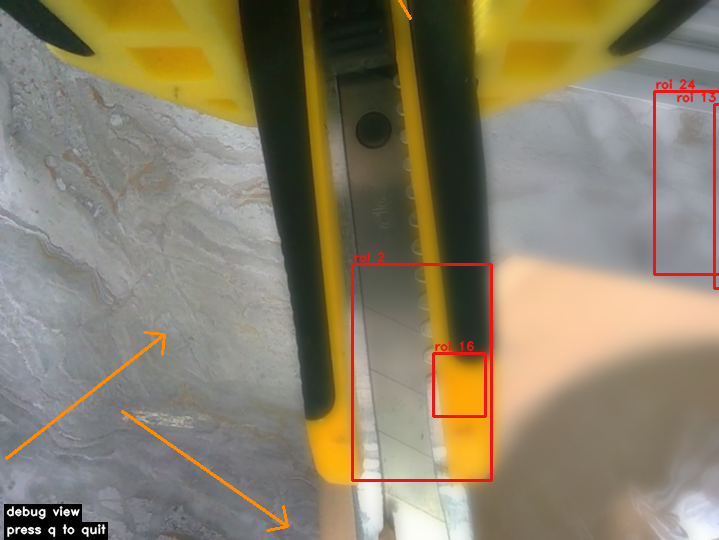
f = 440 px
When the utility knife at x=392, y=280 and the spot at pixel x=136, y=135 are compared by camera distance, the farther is the spot at pixel x=136, y=135.
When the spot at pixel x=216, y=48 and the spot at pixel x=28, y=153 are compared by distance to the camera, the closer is the spot at pixel x=216, y=48.
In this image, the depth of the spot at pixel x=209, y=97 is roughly 0.07 m.
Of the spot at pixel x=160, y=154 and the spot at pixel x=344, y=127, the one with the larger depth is the spot at pixel x=160, y=154.
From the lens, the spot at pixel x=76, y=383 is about 0.22 m away.
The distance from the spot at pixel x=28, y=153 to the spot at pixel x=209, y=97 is 0.19 m.
